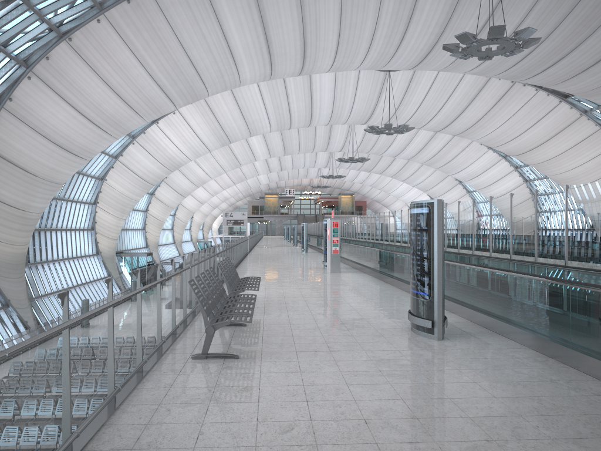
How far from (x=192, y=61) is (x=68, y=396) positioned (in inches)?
1033

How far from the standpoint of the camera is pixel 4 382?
2.70 m

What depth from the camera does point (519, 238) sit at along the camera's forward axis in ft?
33.3

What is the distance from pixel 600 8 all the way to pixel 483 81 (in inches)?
650

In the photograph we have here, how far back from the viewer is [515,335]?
687cm

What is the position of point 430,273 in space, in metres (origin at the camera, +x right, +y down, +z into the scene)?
(1.75, 0.65, 7.01)

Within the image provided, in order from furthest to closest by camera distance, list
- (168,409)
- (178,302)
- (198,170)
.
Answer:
(198,170) → (178,302) → (168,409)

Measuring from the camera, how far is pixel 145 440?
3.64 meters

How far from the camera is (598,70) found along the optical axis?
30.8 meters

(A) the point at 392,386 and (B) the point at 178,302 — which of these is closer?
(A) the point at 392,386

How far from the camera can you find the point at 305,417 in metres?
4.09

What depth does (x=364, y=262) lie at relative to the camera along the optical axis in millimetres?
18269

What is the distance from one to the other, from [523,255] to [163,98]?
2435 cm

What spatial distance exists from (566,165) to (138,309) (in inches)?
2032

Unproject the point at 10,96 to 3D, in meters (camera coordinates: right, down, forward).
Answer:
(-13.65, -6.08, 24.47)

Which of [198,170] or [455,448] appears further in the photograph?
[198,170]

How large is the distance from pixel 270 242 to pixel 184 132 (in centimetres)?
1786

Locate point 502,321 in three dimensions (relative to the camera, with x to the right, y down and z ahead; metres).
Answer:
(2.82, 1.34, 7.28)

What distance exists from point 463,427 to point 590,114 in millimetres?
47440

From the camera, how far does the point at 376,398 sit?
455 cm

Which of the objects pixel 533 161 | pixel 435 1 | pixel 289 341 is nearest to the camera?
pixel 289 341

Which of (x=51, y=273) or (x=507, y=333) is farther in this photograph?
(x=51, y=273)

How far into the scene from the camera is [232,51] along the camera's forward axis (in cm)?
2779
